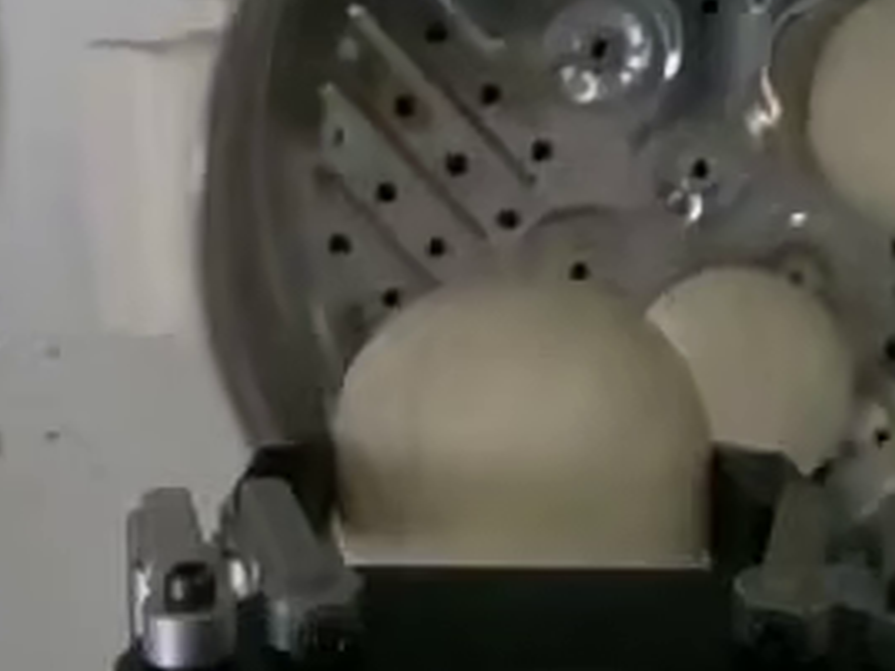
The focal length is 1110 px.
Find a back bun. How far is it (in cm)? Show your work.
Location: (776, 355)
Opposite edges: (717, 269), (818, 461)
Size in pixels = √((818 − 717)² + (461 − 269)²) = 217 px
Real size ≈ 6.8 cm
Depth = focal length × real size / size in pixels = 1110 × 6.8 / 217 = 34.8 cm
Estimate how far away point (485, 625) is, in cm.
15.6
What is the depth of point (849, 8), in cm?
34.3
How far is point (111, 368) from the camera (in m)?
0.53
